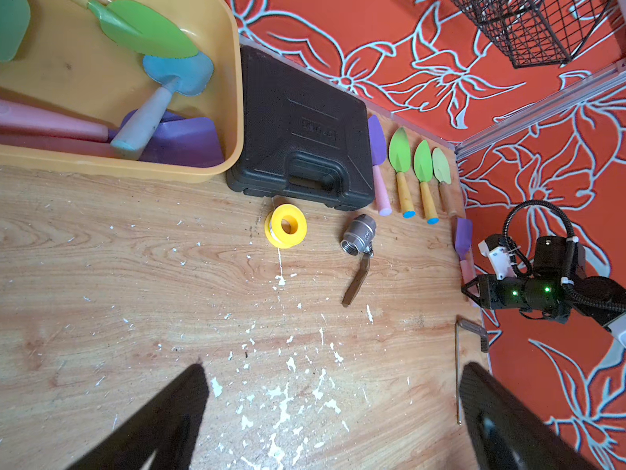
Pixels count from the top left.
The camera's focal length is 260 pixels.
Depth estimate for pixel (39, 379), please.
Pixel (39, 379) sits about 25.4 centimeters away.

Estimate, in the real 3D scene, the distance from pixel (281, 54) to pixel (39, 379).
About 53.3 centimeters.

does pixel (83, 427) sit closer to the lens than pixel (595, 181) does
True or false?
True.

